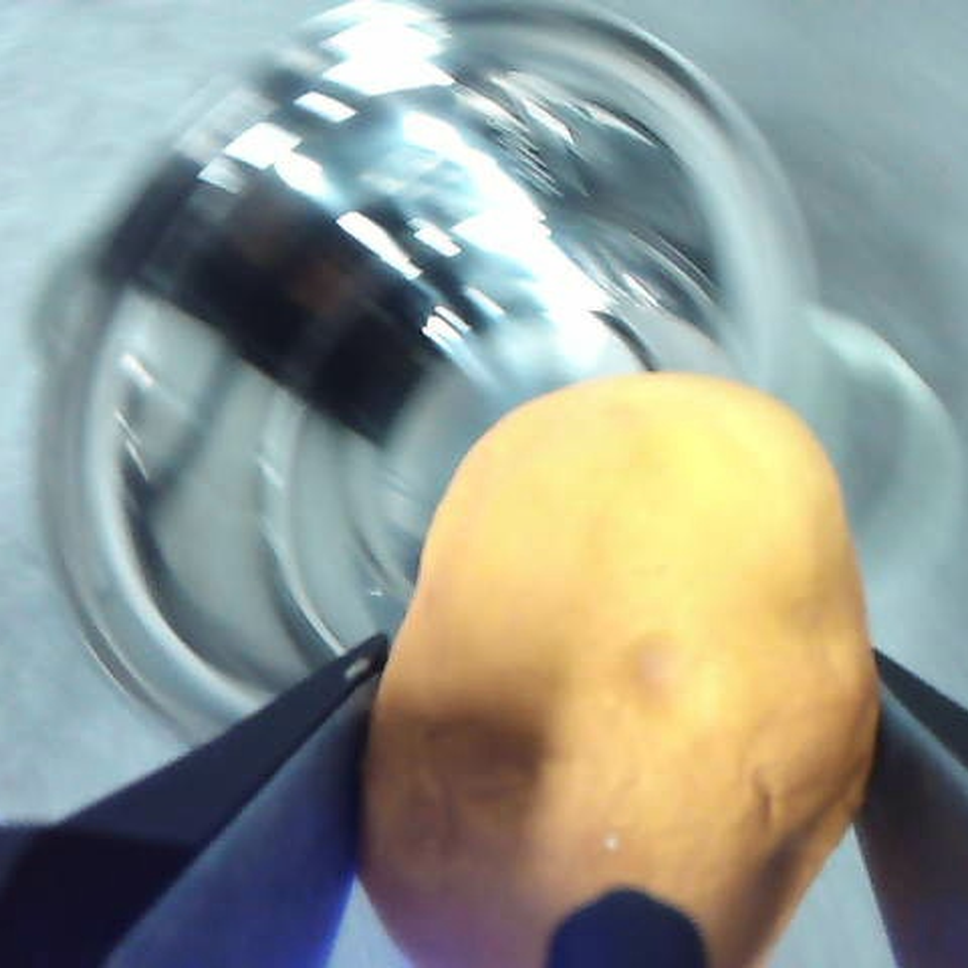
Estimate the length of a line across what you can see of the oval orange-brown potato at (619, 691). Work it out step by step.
Actual size ≈ 5.6 cm
Opposite edges: (619, 378), (619, 886)
Size in the image = 886 - 378 = 508 px
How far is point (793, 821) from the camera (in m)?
0.09
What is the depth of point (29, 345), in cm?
49.5
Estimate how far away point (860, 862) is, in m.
0.31
